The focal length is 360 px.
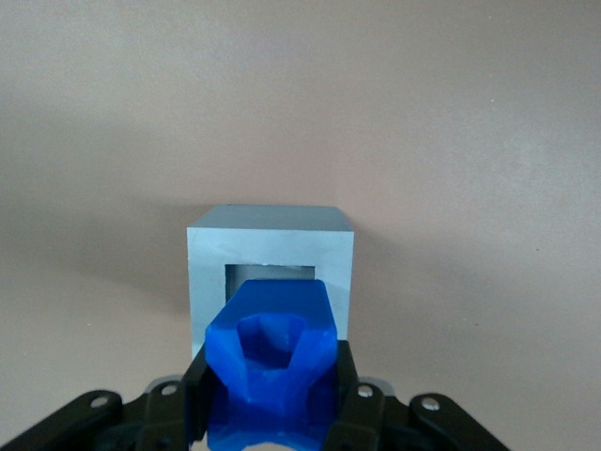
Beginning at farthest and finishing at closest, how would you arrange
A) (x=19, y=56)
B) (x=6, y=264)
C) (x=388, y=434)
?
(x=6, y=264)
(x=19, y=56)
(x=388, y=434)

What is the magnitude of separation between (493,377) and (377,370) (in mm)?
103

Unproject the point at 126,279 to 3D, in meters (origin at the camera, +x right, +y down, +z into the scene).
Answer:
(-0.138, 0.041, 0.278)

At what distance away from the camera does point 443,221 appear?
0.912ft

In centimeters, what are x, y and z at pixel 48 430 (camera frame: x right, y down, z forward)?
(-6.4, 5.1, 8.9)

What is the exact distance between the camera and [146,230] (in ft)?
0.888

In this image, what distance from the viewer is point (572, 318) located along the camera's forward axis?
301mm

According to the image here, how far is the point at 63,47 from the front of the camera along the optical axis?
0.790 ft

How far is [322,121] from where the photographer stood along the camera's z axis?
0.848 feet

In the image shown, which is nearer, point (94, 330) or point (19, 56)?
point (19, 56)

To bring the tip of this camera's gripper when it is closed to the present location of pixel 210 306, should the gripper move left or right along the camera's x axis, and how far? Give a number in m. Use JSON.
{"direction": "left", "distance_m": 0.043}

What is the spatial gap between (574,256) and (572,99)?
12.3 cm

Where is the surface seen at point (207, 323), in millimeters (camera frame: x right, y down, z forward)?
(-55, 55, 205)

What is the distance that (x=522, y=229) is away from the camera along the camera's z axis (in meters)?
0.282

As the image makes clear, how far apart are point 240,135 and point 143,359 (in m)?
0.197

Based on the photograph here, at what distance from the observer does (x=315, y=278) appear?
201 mm

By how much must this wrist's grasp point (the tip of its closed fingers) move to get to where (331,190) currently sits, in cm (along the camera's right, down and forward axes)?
(3.0, -8.0, 11.5)

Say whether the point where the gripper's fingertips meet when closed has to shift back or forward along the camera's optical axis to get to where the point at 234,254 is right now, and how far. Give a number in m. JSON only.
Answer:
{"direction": "forward", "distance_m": 0.042}

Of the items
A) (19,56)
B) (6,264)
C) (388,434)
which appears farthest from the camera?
(6,264)

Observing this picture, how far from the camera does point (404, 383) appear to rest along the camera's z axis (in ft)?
1.011

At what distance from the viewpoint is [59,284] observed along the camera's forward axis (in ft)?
0.909

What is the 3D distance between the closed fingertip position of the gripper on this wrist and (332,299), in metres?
0.056

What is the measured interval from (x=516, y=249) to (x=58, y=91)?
0.357 m

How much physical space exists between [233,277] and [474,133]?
0.201 m

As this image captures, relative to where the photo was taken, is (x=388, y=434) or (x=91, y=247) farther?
(x=91, y=247)

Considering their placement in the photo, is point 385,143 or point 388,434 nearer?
point 388,434

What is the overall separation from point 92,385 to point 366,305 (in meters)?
0.236
